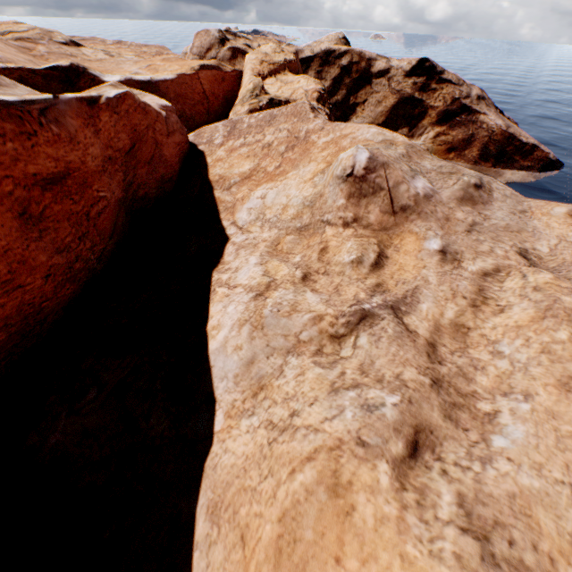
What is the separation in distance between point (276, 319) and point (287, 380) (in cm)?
230

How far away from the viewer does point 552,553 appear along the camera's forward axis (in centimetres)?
545

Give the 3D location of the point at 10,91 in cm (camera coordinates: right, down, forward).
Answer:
(-1645, -1160, 1706)

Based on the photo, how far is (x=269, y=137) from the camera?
1889 cm

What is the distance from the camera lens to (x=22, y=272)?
8.86 m

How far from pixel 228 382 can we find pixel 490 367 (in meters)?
8.28

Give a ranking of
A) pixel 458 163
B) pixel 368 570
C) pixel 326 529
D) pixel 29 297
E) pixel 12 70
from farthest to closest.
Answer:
pixel 458 163, pixel 12 70, pixel 29 297, pixel 326 529, pixel 368 570

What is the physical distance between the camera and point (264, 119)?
65.2 ft

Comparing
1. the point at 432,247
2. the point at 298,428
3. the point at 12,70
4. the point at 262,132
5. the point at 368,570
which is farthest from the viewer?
the point at 12,70

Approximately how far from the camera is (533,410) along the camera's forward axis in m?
7.48

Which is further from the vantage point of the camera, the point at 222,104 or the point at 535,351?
the point at 222,104

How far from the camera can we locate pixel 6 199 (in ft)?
27.0

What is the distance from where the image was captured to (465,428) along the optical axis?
7574mm

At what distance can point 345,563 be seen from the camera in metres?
5.79

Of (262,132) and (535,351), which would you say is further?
(262,132)

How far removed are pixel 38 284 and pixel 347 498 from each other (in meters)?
11.3

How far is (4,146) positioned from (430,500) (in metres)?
13.8

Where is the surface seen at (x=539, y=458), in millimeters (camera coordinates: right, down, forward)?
(5942, 4035, 6707)

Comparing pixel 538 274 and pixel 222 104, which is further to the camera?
pixel 222 104

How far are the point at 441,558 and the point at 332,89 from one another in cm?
4651

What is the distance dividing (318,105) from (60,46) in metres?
27.8

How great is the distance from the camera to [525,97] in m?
70.2

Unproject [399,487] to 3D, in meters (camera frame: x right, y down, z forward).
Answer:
(2.53, 4.48, 6.36)
